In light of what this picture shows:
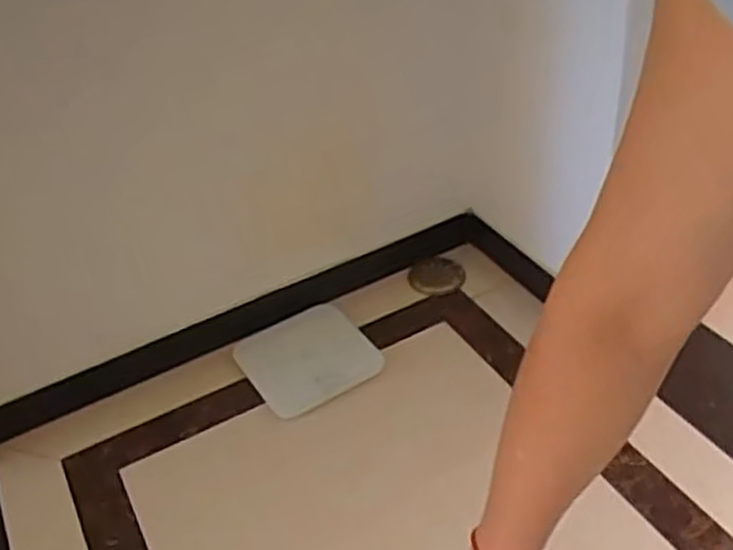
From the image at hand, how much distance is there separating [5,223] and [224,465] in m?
0.653

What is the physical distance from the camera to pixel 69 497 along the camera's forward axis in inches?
59.73

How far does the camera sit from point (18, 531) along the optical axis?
1.488m

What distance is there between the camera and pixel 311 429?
1694 mm

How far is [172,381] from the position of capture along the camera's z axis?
1.735 m

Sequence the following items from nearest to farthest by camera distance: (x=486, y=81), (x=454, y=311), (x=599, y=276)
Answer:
1. (x=599, y=276)
2. (x=486, y=81)
3. (x=454, y=311)

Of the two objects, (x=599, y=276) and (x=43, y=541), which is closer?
(x=599, y=276)

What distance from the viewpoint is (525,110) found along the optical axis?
173.5 centimetres

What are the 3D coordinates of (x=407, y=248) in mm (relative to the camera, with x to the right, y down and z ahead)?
(104, -69, 1997)

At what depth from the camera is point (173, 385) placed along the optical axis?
5.679ft

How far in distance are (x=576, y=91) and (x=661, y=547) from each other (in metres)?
0.952

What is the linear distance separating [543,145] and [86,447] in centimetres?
123.8

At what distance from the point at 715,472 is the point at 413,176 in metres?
0.880

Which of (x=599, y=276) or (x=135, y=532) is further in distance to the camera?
(x=135, y=532)

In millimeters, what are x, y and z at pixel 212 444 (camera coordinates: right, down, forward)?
(-319, 352, 1624)

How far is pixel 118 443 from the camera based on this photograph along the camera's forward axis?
164.2cm

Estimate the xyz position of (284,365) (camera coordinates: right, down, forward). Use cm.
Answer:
(-18.6, 20.5, 177.7)

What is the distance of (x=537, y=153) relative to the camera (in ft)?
6.225

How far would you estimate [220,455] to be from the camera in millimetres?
1630

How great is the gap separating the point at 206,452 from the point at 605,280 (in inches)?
53.83

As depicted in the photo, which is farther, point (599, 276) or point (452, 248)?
point (452, 248)

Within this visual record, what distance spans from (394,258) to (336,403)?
0.455m

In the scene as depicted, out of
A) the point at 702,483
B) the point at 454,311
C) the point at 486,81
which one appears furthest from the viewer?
the point at 454,311
